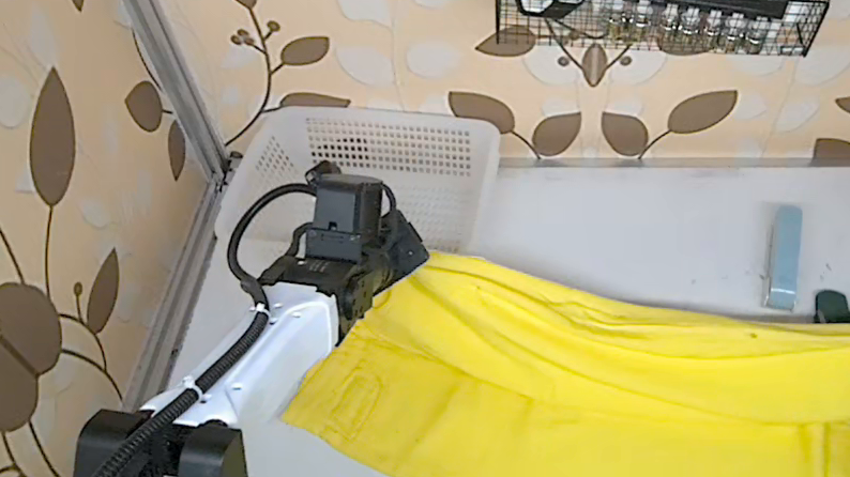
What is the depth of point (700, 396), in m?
0.953
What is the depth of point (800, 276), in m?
1.066
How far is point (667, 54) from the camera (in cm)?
113.1
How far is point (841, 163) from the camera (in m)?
1.240
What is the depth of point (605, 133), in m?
1.230
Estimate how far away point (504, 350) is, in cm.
95.2
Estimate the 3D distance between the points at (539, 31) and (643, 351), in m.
0.480
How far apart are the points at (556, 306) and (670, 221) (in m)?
0.324
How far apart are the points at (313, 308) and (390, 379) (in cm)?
39.0
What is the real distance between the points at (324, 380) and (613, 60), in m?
0.586
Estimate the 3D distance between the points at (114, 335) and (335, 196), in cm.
47.4
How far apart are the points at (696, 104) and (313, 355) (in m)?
0.746
